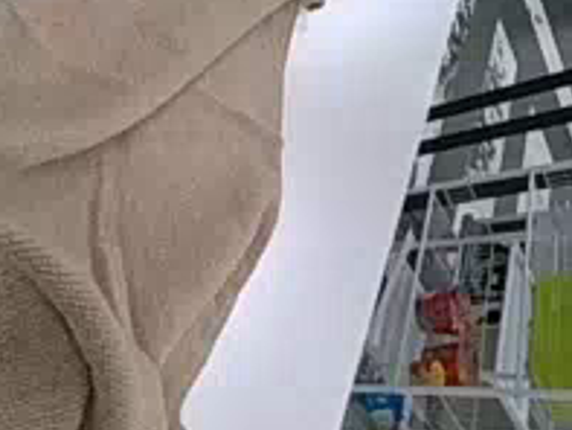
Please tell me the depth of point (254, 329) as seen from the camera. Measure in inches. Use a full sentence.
The camera sees point (254, 329) at a depth of 17 inches.
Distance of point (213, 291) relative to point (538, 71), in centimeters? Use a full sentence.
The 3D distance between point (538, 71) and point (213, 291) comes to 545 centimeters.
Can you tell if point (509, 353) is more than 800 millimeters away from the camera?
yes
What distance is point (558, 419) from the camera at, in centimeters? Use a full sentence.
Point (558, 419) has a depth from the camera of 154 centimeters.
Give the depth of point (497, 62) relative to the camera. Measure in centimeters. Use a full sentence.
Point (497, 62) appears at a camera distance of 434 centimeters.
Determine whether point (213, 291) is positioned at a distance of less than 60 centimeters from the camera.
yes
